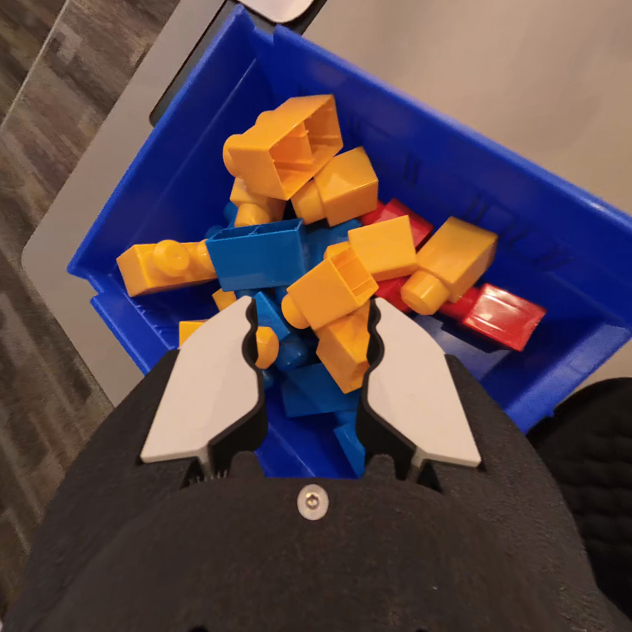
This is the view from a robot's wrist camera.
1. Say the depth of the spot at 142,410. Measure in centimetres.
7.0 cm
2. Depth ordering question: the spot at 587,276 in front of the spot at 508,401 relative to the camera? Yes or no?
yes
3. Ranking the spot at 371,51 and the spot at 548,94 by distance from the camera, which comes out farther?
the spot at 371,51
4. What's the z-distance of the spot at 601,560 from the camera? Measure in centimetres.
16.1 cm
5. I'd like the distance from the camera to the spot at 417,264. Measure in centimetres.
16.8 cm
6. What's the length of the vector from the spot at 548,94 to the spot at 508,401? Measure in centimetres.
23.0 cm
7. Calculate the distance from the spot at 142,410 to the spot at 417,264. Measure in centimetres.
15.9 cm
